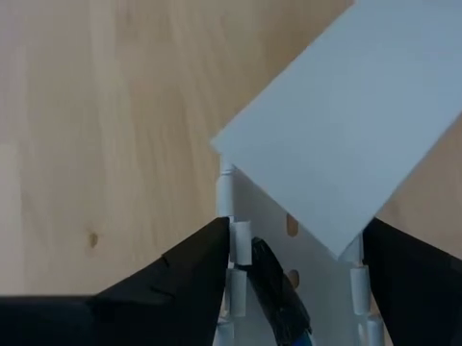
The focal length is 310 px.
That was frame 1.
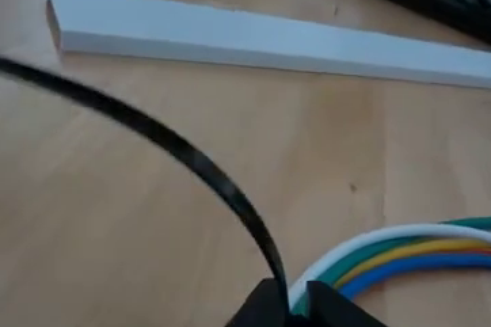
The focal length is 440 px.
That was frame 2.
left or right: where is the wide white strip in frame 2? left
